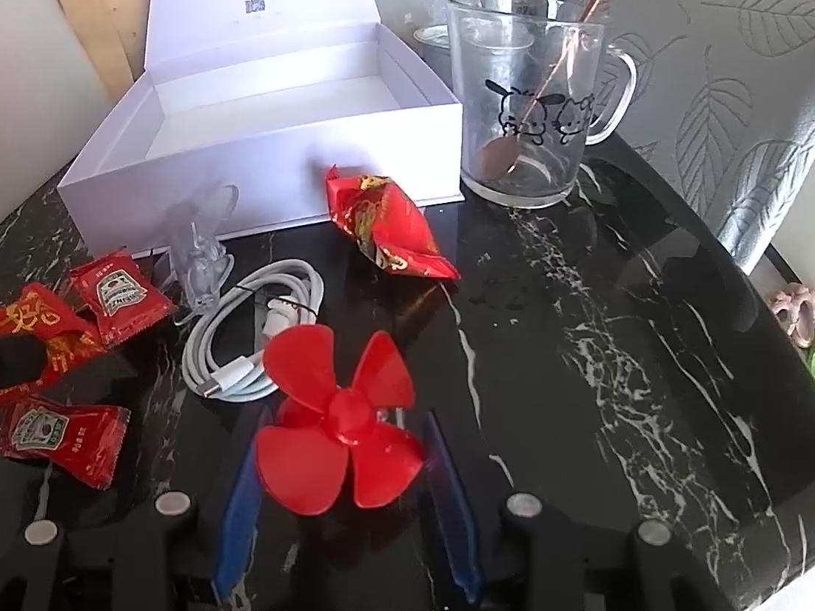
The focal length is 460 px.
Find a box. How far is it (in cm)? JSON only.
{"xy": [275, 76], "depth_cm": 38.9}
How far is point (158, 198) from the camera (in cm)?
22.4
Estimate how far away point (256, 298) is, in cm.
21.5
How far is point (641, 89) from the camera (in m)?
0.384
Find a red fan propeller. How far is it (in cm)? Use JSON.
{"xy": [329, 424], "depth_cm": 10.7}
